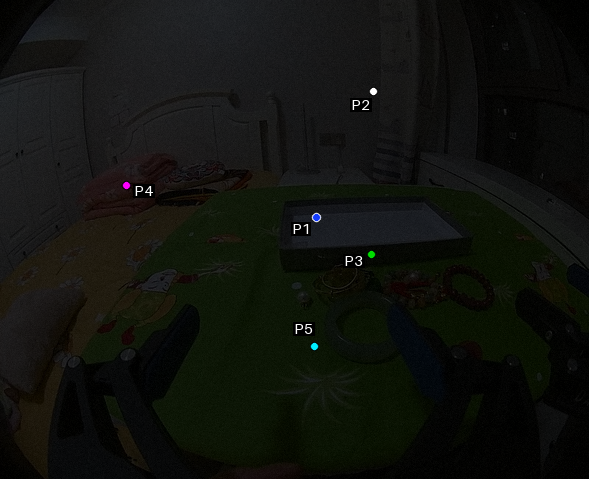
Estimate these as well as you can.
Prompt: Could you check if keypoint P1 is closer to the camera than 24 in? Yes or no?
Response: Yes.

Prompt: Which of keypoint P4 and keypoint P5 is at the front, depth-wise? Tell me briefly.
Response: Keypoint P5 sits closer.

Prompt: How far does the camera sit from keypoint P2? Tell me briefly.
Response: About 47.6 in from the camera.

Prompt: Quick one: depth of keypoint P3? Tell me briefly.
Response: 10.8 in or so.

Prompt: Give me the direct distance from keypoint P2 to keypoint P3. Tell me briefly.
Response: Around 57.0 in, point to point.

